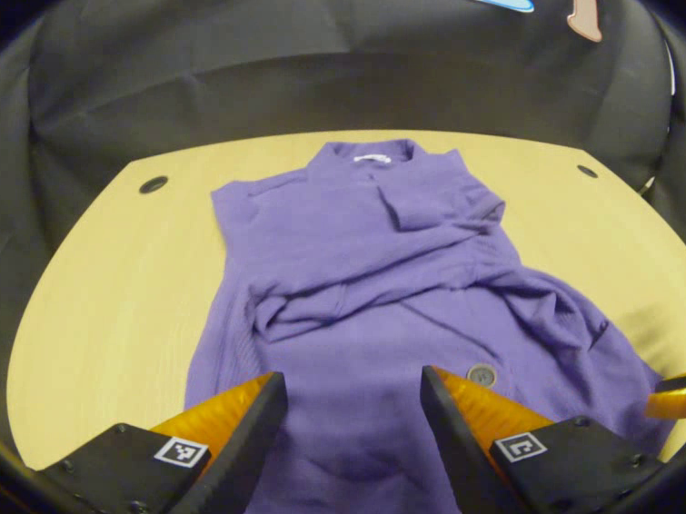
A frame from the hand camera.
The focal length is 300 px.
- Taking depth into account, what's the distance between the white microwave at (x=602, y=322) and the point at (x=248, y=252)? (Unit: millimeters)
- not in view
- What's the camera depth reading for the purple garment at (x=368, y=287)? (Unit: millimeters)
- approximately 221 mm
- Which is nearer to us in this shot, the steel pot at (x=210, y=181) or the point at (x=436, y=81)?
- steel pot not found
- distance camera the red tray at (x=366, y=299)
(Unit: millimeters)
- no red tray visible
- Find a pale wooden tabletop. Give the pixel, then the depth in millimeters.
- (x=114, y=305), 232 mm
